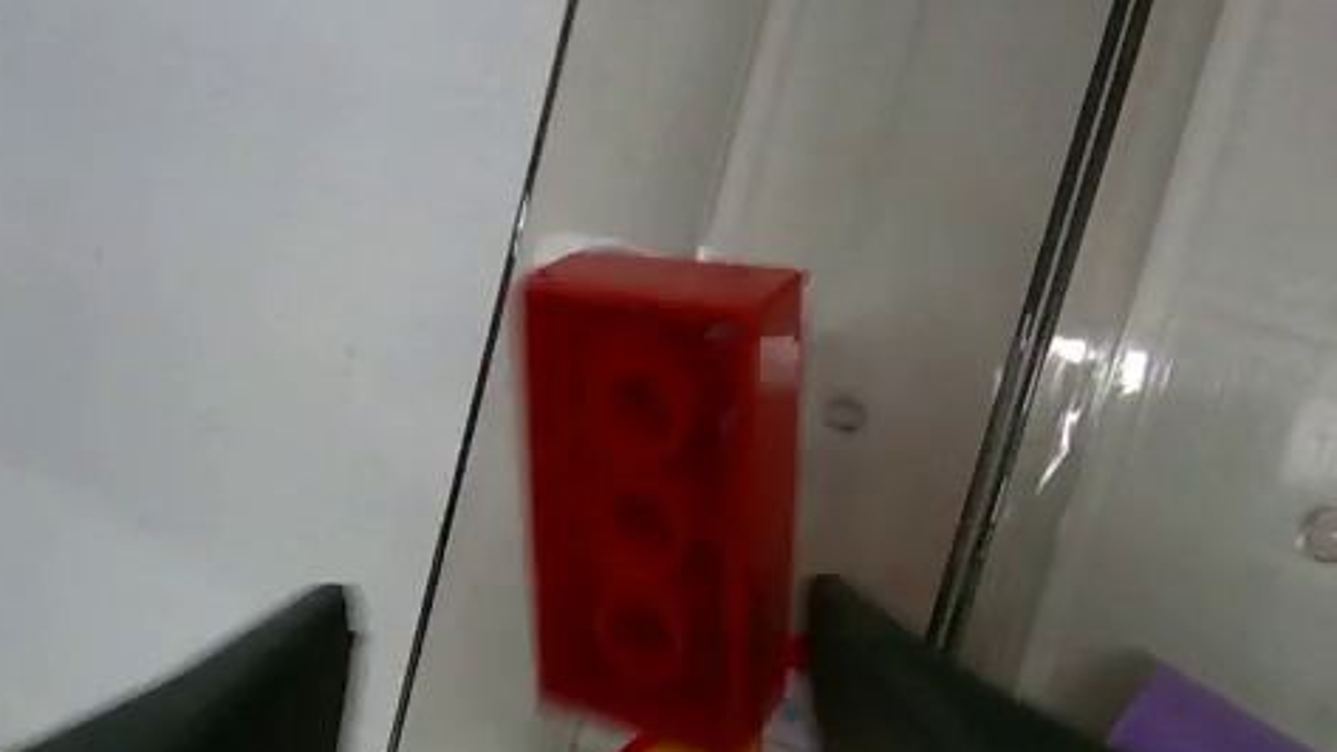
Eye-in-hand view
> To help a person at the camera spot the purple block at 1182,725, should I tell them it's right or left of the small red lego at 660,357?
right
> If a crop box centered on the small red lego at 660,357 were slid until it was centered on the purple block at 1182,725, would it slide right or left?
right
